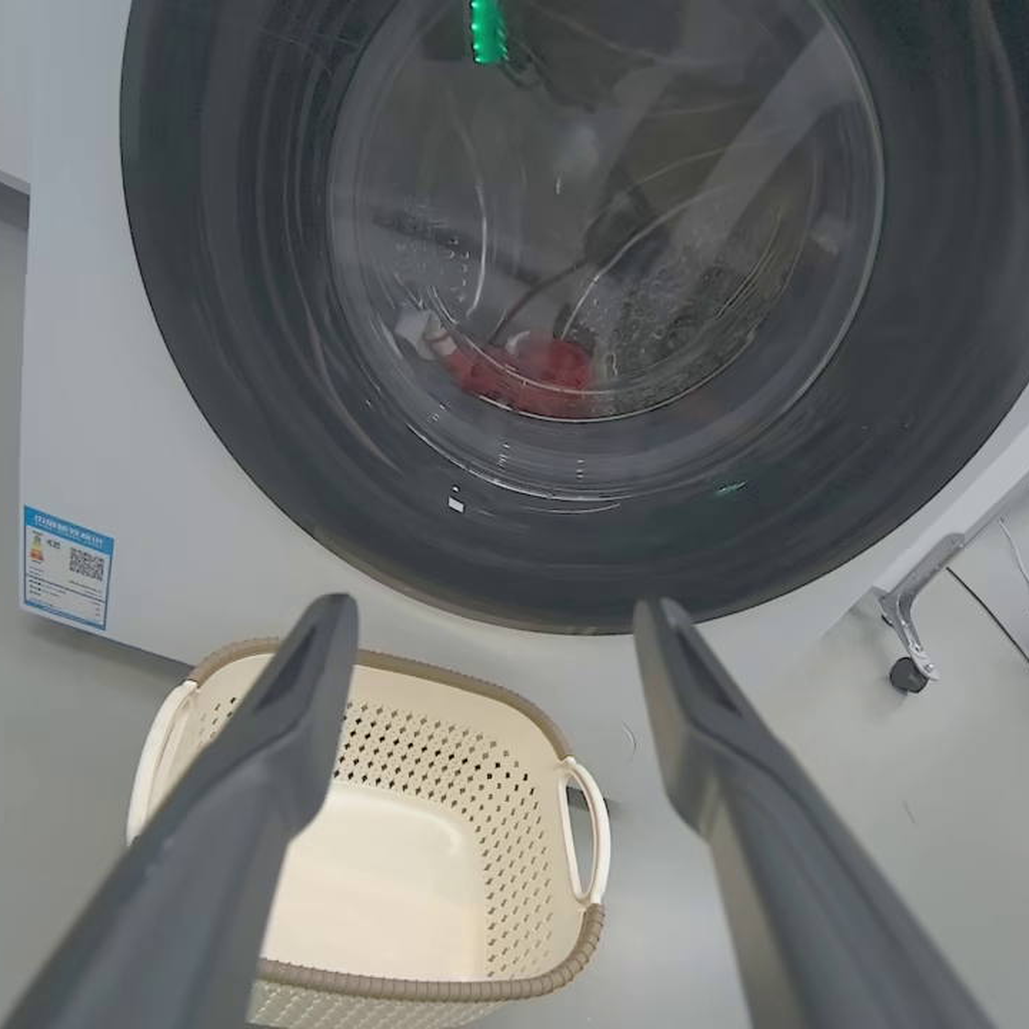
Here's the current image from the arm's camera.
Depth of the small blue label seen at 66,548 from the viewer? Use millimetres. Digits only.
489
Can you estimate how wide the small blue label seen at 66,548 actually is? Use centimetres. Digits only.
6.5
